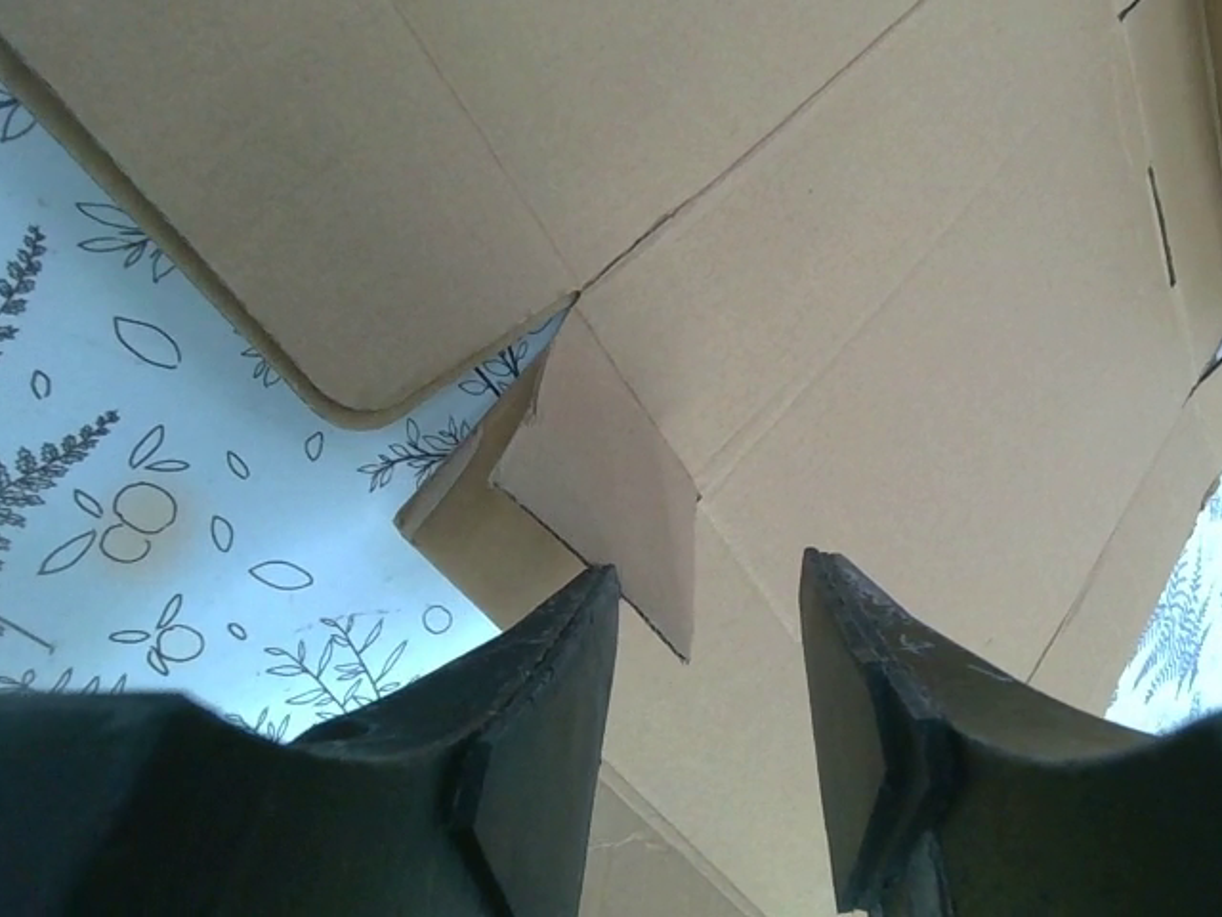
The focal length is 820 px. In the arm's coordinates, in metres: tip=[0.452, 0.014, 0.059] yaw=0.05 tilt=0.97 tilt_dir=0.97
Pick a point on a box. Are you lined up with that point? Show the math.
Box: at (905, 224)
Spot straight below the gripper: (602, 536)
Offset right in the image ≈ 0.110 m
Offset up in the image ≈ 0.075 m
Image right, in the arm's axes = (cos(yaw), sin(yaw)) = (cos(0.05), sin(0.05)) = (0.999, 0.050)
Image up, in the arm's axes = (-sin(yaw), cos(yaw)) = (-0.050, 0.999)
Move = offset right * image right + offset up * image up = 0.110 * (0.999, 0.050) + 0.075 * (-0.050, 0.999) = (0.106, 0.080) m
New position = tip + move = (0.452, 0.014) + (0.106, 0.080) = (0.558, 0.094) m
Length of the move = sqrt(0.106^2 + 0.080^2) = 0.133 m
Lined up (within 0.02 m)? 0.133 >= 0.02, so no
